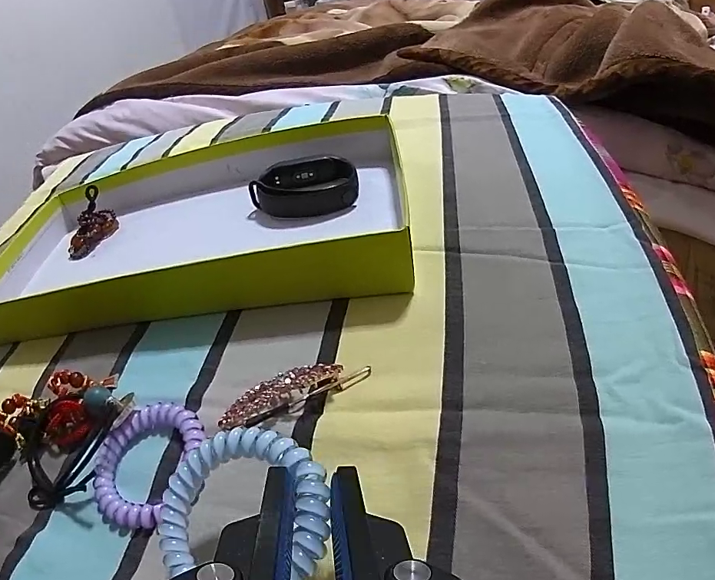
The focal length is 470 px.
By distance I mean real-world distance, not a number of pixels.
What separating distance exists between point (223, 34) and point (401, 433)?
2348mm

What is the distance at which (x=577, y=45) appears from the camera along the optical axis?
1.684 feet

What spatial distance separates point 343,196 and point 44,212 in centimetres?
24.8

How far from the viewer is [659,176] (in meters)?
0.47

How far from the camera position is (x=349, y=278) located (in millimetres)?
210

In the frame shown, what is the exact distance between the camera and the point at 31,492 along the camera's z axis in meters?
0.15

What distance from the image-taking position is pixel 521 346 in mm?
180

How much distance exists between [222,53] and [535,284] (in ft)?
2.76

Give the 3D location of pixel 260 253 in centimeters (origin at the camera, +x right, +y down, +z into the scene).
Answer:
(-4.1, -1.6, 20.0)

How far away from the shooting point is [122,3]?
1.42 meters

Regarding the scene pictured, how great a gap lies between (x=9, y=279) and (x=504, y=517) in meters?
0.34

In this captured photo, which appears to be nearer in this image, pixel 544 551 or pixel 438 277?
pixel 544 551

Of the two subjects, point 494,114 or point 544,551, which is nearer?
point 544,551

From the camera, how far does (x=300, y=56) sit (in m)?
0.75

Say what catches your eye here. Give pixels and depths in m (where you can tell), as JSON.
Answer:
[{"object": "purple coil tie", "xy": [142, 456]}, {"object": "pale blue coil hair tie", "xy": [233, 462]}, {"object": "pink rhinestone clip", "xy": [286, 386], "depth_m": 0.181}]

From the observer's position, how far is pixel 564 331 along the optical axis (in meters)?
0.18

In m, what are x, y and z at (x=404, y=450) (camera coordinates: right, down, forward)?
(0.017, 0.054, 0.153)

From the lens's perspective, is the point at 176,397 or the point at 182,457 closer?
the point at 182,457
